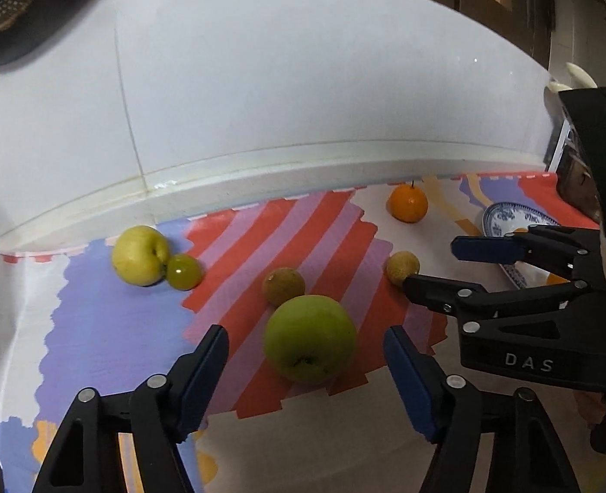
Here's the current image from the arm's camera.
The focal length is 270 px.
Query: Which is nearer to us in this shot, the spot at (502, 180) or the spot at (269, 86)?
Result: spot at (269, 86)
Query: Looking at this photo, is the spot at (483, 209) farther from the camera than the spot at (168, 439)? Yes or no?
Result: Yes.
Query: Which is the closer of the two, the spot at (527, 247) or the spot at (165, 219)?
Result: spot at (527, 247)
Query: What is the direct line distance between the spot at (421, 254) and the spot at (527, 247)? (Unit: inches)
Result: 4.1
